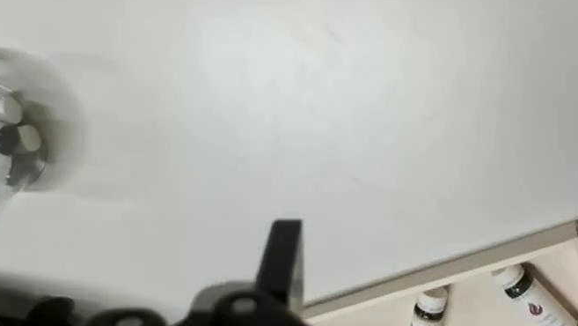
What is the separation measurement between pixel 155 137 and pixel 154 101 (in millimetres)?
29

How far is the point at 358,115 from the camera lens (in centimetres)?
47.1

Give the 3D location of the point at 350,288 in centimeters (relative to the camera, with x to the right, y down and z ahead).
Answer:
(5.1, 10.3, 52.4)

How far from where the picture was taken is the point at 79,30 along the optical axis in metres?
0.509

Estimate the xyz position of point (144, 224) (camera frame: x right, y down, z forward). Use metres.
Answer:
(-0.119, 0.052, 0.557)

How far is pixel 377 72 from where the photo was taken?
456 millimetres

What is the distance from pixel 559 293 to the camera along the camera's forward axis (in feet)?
1.548

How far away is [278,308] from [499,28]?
35.8cm

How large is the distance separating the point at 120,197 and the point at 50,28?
0.143 meters

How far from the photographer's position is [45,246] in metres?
0.594

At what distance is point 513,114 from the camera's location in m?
0.439

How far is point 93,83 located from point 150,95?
0.047 meters

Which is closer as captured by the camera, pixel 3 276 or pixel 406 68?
pixel 406 68

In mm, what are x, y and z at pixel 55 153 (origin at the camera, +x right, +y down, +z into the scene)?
(-190, -7, 556)

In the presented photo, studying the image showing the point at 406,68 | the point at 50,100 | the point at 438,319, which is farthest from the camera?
the point at 50,100

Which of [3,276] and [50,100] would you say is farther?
[3,276]

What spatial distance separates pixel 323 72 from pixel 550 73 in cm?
15.8

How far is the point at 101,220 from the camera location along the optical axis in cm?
56.8

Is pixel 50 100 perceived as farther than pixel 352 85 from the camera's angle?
Yes

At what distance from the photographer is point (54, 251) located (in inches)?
23.38

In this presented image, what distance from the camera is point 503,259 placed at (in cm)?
45.2

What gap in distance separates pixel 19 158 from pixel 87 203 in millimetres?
64

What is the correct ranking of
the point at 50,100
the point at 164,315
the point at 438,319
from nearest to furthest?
the point at 438,319, the point at 50,100, the point at 164,315
